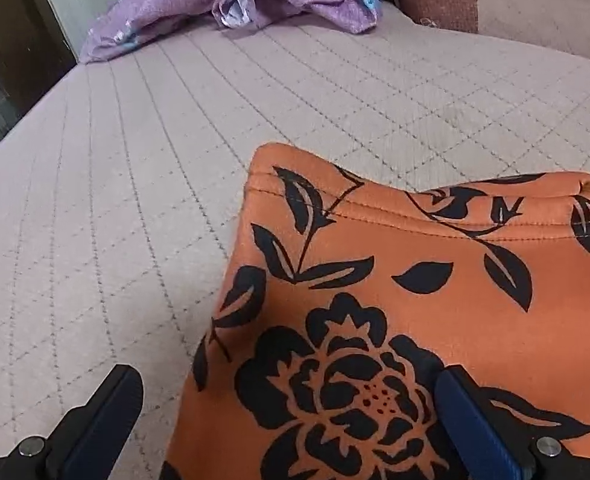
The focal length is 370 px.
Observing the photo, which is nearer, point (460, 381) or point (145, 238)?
point (460, 381)

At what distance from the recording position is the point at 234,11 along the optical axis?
0.356 meters

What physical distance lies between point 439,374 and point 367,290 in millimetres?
38

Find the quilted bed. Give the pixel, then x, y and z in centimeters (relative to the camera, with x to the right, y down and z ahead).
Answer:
(104, 182), at (-14.0, -4.4, 24.6)

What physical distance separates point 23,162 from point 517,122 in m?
0.452

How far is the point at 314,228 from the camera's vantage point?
135 mm

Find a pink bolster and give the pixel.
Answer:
[557,7]

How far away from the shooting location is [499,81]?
0.270 metres

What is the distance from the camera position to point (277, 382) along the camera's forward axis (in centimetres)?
10.5

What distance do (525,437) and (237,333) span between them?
8.8cm

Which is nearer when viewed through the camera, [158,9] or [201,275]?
[201,275]

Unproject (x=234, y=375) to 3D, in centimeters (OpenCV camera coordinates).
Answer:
(-1.8, 4.1, 10.5)

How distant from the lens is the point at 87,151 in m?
0.280

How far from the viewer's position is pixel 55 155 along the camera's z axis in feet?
0.952

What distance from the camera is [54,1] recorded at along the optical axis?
0.617 meters

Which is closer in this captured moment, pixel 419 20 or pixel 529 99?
pixel 529 99

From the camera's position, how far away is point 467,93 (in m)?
0.259

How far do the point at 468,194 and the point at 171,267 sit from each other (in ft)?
0.498

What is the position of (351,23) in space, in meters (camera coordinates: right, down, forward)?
(0.059, -0.225, 0.334)
